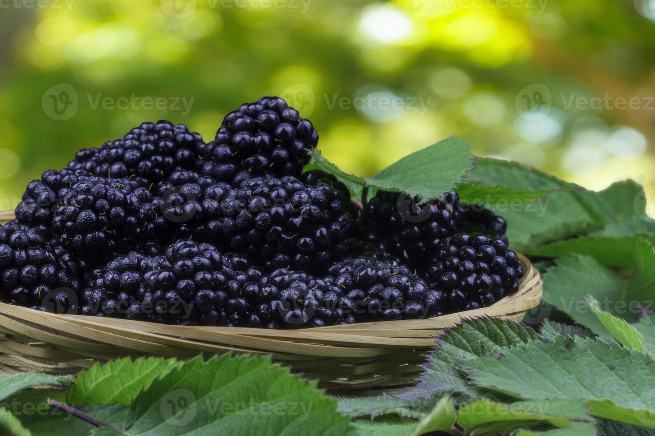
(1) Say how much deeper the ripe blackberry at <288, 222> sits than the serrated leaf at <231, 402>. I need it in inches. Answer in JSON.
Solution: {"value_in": 1.8}
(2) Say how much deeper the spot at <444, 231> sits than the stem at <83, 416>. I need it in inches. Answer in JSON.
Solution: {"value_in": 2.3}
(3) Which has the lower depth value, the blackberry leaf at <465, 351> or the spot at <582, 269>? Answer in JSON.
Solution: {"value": "blackberry leaf at <465, 351>"}
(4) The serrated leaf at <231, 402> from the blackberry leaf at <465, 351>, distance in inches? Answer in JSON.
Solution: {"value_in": 2.1}
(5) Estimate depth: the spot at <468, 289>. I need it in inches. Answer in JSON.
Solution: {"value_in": 7.9}
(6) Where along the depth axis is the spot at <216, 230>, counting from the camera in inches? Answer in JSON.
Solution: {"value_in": 8.1}
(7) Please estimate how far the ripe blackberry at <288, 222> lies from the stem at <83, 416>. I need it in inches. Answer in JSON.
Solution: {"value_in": 2.6}
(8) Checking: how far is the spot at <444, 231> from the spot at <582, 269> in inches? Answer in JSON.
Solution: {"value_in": 2.2}
